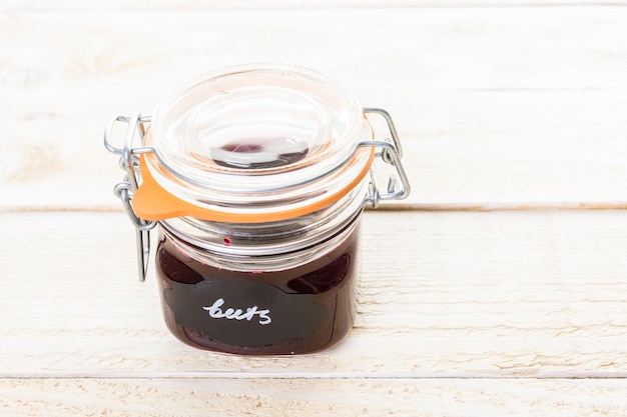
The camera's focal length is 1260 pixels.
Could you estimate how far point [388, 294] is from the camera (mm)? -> 589 mm.
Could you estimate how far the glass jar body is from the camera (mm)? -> 521 mm.
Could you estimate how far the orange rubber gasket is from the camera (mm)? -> 494 mm.
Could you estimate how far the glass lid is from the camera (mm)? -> 520 mm.
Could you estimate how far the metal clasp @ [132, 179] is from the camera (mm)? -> 514 mm.
